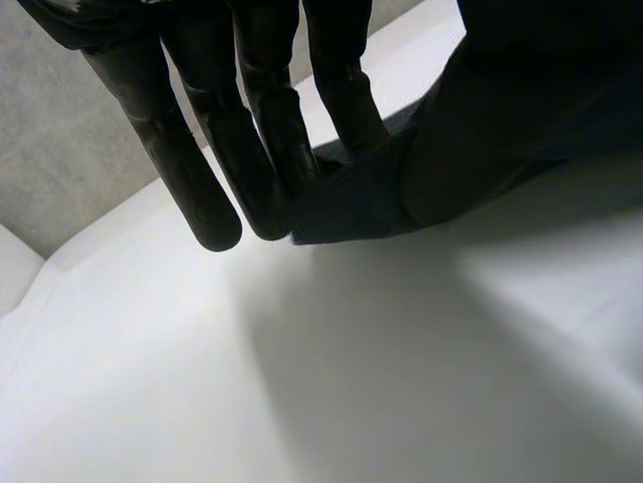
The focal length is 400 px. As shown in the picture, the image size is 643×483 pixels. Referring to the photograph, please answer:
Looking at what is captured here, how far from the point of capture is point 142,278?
1.013 feet

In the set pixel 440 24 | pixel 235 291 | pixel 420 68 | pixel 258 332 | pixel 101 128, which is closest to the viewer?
pixel 258 332

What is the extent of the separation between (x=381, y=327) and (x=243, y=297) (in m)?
0.09

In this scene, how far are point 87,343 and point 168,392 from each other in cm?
12.1

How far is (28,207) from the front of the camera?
0.54 meters

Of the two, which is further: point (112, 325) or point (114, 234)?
point (114, 234)

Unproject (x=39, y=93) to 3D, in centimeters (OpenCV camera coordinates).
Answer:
(-35.8, -19.2, 49.4)

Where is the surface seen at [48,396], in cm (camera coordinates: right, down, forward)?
(-16.7, 9.3, 23.8)

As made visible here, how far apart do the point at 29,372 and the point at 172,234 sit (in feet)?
0.47

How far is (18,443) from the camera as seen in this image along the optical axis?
0.22m

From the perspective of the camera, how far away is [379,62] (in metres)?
0.44

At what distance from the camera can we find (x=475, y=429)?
10.8cm

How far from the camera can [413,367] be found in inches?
5.18

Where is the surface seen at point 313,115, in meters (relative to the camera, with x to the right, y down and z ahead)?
(-0.009, -0.142, 0.433)

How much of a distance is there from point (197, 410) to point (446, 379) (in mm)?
106

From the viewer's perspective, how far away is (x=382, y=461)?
114 millimetres

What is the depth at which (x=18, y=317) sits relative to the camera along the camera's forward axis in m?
0.40

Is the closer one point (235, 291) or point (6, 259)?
point (235, 291)

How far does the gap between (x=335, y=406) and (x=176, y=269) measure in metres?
0.20

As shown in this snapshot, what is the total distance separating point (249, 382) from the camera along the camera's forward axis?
163 mm

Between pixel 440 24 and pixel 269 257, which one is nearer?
pixel 269 257

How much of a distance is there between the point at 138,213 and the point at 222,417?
1.263ft

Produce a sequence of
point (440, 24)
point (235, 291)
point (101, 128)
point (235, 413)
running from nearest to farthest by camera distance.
1. point (235, 413)
2. point (235, 291)
3. point (440, 24)
4. point (101, 128)
